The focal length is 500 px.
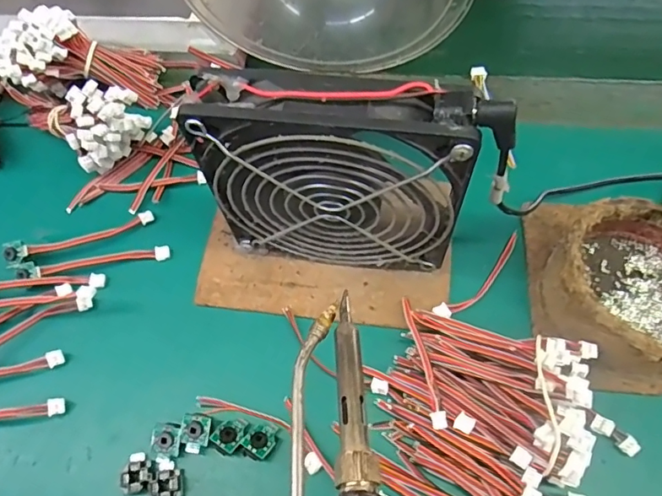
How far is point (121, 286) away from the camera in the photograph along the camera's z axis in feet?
0.986

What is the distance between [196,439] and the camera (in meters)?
0.250

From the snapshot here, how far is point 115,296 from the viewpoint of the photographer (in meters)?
0.298

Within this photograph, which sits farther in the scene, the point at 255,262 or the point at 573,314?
the point at 255,262

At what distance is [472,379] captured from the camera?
0.248 meters

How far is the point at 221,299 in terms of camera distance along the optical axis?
0.291 m

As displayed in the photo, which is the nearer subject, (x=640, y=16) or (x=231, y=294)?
(x=231, y=294)

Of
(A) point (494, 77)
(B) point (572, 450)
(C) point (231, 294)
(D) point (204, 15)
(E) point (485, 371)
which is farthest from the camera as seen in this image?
(A) point (494, 77)

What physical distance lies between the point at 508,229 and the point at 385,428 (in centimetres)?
13.6

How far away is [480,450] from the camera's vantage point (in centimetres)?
23.4

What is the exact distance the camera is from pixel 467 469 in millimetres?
234

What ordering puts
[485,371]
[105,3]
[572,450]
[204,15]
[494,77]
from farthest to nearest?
[105,3] > [494,77] > [204,15] > [485,371] > [572,450]

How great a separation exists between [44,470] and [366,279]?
196mm

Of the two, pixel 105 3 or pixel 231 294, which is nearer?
pixel 231 294

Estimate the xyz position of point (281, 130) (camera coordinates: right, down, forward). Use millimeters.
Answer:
(-19, -46, 195)

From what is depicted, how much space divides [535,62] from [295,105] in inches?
10.04

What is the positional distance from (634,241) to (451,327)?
122 millimetres

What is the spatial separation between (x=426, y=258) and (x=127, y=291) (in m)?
0.177

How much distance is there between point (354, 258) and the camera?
11.21 inches

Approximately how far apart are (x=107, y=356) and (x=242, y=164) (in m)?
0.148

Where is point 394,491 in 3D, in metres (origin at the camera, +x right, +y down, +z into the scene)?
(0.031, 0.117, 0.241)

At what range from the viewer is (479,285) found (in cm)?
28.7

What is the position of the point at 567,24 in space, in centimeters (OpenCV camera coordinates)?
(18.2, -17.3, 38.8)
